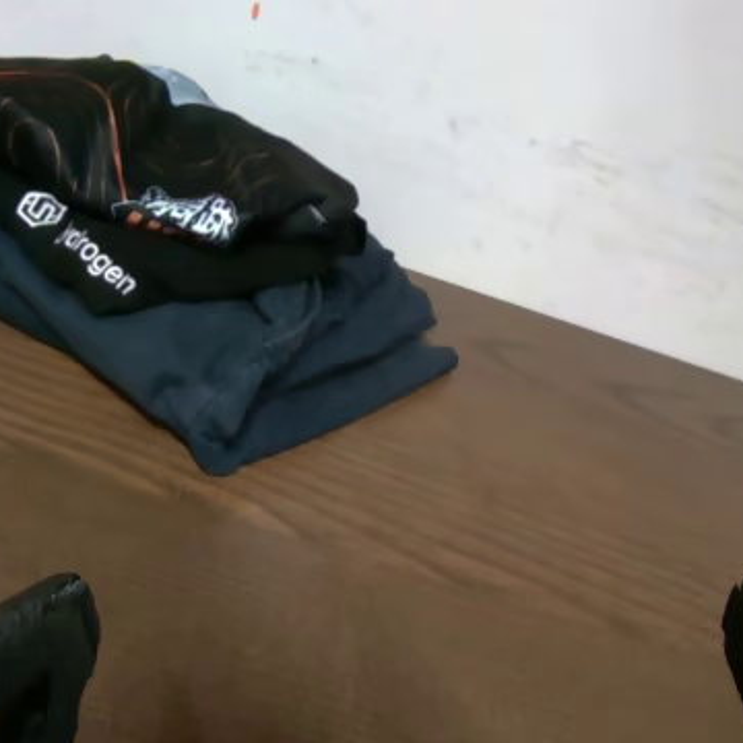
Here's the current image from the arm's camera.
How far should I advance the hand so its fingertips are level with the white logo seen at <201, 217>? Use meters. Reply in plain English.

Ignoring sideways offset, the white logo seen at <201, 217> is ahead of the fingertips along the gripper's pointing direction by 0.267 m.

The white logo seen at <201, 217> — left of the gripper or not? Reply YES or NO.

YES

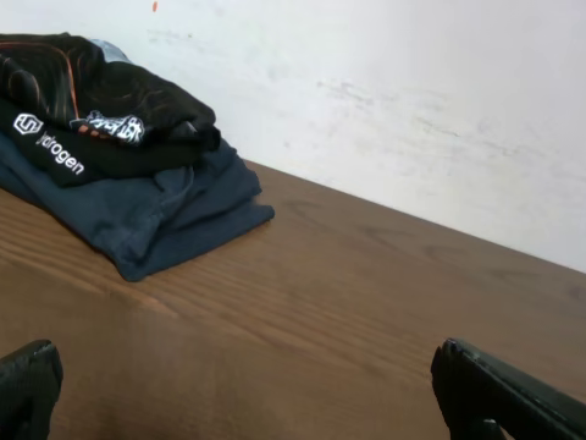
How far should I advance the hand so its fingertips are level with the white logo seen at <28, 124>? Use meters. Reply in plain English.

Ignoring sideways offset, the white logo seen at <28, 124> is ahead of the fingertips along the gripper's pointing direction by 0.272 m.

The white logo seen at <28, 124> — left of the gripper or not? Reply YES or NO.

YES

